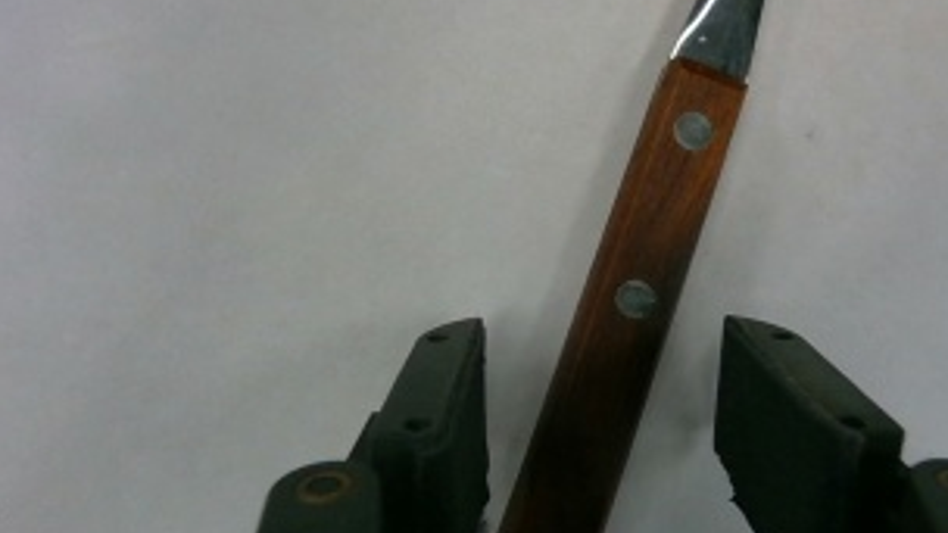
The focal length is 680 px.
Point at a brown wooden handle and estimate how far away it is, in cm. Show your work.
Position in the image: (622, 356)
Opposite edges: (561, 349), (650, 380)
Size in the image = sqrt((650 - 561)^2 + (380 - 349)^2) = 94 px
Physical size: about 1.5 cm
Distance = focal length * physical size / size in the image = 680 * 1.5 / 94 = 10.9 cm
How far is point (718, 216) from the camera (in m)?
0.113
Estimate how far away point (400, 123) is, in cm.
11.0
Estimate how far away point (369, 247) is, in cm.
11.1
